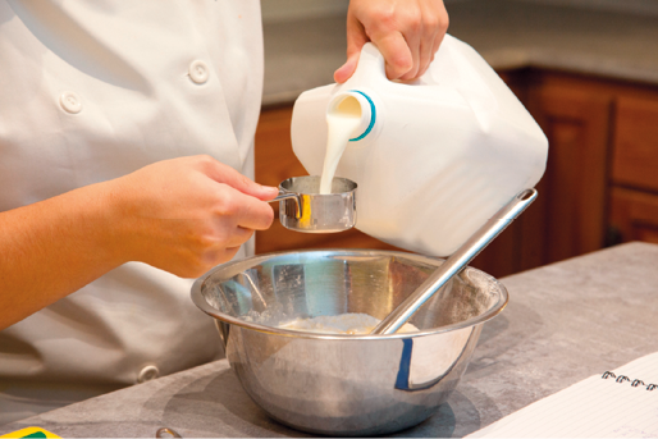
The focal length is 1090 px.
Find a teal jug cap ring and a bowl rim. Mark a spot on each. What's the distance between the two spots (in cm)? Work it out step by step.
Teal jug cap ring: at (371, 117), depth ≈ 95.5 cm
Bowl rim: at (319, 335), depth ≈ 83.9 cm
Offset in the image plane ≈ 18.4 cm
Depth offset = 95.5 - 83.9 = 11.6 cm
Total distance = sqrt(offset in the image plane^2 + depth offset^2) = sqrt(18.4^2 + 11.6^2) = 21.8 cm
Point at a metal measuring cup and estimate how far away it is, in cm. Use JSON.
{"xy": [316, 205], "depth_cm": 92.6}
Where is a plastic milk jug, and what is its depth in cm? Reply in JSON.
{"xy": [424, 147], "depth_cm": 98.0}
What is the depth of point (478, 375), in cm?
100.5
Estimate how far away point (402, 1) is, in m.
1.103
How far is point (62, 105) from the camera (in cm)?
100.8
